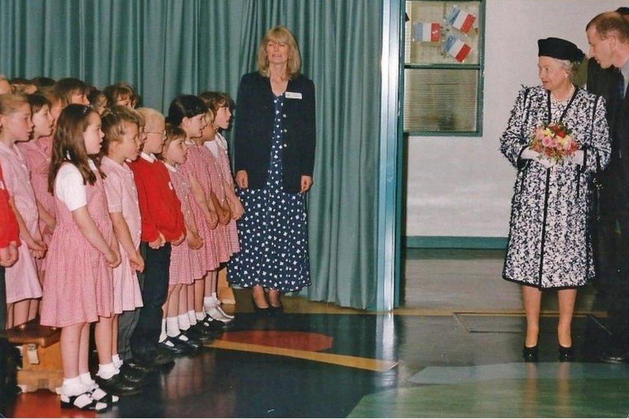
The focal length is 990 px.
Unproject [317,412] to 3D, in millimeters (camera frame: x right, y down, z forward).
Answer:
(12, 804, 3912)

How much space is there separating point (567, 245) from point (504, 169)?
4.16 m

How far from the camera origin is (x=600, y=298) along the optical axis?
6.43 m

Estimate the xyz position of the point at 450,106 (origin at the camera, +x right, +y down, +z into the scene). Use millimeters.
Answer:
(1233, -940, 8961)

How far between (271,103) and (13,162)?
1.96 meters

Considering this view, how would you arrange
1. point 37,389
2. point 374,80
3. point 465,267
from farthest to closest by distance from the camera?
point 465,267, point 374,80, point 37,389

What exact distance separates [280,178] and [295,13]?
3.81 ft

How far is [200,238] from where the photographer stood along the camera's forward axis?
517cm

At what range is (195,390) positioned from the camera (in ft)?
13.7

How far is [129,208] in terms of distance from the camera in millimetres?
4219

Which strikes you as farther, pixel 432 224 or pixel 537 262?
pixel 432 224

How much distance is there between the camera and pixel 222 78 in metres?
6.48

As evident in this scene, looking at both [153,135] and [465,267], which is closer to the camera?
[153,135]

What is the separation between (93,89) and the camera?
500 centimetres

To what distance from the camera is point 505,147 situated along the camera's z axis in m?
4.96

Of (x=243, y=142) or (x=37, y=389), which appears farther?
(x=243, y=142)

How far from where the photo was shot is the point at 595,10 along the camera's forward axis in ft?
28.9

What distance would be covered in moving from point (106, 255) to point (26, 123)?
774 mm

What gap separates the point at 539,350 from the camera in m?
5.09

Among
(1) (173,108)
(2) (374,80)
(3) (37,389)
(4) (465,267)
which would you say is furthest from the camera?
(4) (465,267)

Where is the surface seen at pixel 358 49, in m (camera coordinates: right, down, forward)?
(0.27, -0.98, 6.05)

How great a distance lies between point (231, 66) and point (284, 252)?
1.34 metres

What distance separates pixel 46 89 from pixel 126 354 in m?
1.49
